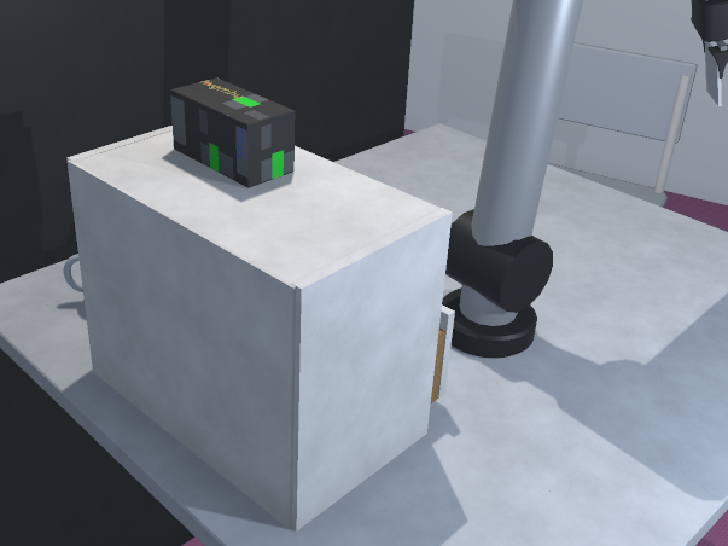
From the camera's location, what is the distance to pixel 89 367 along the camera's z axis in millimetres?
1117

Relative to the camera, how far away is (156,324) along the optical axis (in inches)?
37.45

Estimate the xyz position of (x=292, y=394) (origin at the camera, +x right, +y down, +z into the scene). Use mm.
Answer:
(-66, 112, 822)

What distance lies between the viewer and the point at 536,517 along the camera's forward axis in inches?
37.29

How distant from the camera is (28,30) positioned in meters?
1.261

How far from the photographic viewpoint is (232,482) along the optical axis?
96.0 centimetres

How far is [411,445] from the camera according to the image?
1030 millimetres

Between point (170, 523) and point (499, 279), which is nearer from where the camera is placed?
point (499, 279)

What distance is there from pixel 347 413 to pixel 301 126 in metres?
0.964

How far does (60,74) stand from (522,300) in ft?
2.509

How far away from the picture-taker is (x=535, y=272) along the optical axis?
1151 millimetres

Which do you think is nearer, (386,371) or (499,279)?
(386,371)

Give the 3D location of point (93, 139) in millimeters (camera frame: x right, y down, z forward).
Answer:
(-438, -216, 1415)

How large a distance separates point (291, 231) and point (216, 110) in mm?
168

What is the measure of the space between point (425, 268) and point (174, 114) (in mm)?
330

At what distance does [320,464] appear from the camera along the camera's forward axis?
35.23 inches
